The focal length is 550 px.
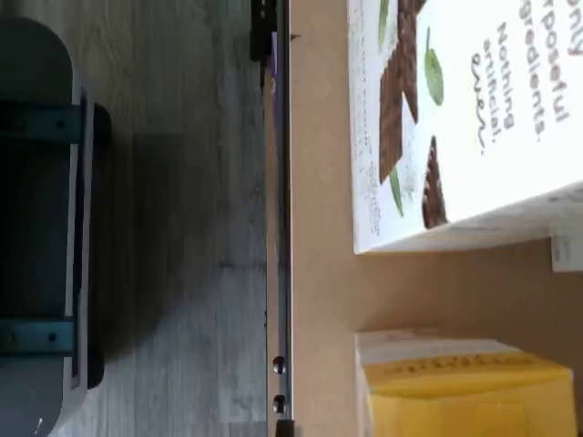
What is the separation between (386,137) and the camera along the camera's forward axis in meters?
0.179

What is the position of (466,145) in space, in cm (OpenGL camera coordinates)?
(3.4, 1.7, -11.3)

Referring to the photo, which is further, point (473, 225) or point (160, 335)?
point (160, 335)

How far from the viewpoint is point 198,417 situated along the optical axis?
93.9cm

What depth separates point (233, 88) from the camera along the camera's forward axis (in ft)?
3.318

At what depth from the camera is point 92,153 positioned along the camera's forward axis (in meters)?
0.721

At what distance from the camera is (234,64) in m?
1.017

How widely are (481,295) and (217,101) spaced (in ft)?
2.716

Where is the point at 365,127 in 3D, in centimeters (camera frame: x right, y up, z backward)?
(2.6, 3.9, -21.4)

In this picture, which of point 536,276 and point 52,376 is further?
point 52,376

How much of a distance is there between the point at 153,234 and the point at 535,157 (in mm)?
932

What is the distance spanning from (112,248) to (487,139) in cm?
93.4

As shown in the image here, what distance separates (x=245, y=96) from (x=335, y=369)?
828 mm

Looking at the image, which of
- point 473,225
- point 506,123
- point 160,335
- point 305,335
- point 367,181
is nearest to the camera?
point 506,123

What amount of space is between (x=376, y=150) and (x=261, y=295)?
79.4cm

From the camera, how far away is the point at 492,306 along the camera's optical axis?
25.7 cm

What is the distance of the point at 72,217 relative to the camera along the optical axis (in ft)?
2.113

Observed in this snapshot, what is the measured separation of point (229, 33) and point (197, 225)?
0.363 metres

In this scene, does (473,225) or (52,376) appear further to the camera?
(52,376)

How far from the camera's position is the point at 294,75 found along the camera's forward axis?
26.4cm

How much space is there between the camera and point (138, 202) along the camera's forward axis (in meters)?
0.975

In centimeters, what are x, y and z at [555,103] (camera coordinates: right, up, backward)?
(3.7, 1.8, -8.0)

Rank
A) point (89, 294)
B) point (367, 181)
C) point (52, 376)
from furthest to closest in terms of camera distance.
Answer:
point (89, 294) → point (52, 376) → point (367, 181)
